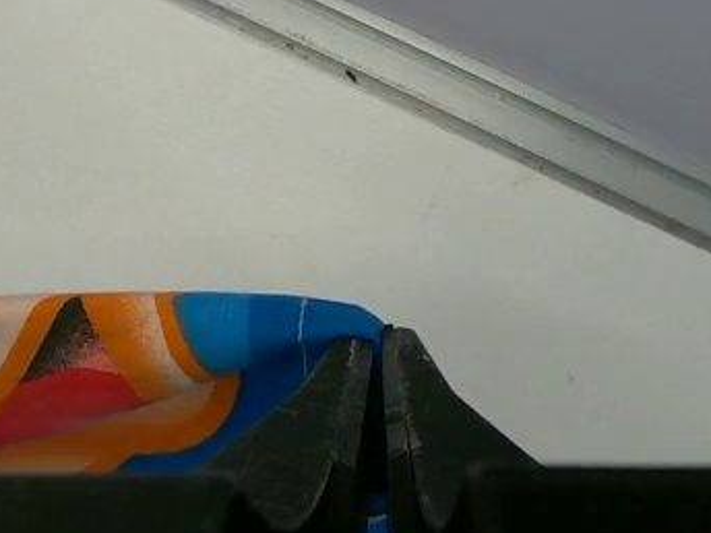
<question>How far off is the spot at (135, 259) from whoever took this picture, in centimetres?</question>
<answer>36.2 cm</answer>
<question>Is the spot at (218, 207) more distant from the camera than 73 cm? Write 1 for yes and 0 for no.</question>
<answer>0</answer>
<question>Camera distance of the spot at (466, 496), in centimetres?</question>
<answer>3.5 cm</answer>
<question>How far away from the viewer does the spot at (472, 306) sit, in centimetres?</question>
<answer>37.3 cm</answer>
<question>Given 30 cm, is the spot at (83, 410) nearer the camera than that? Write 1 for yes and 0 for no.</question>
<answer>1</answer>
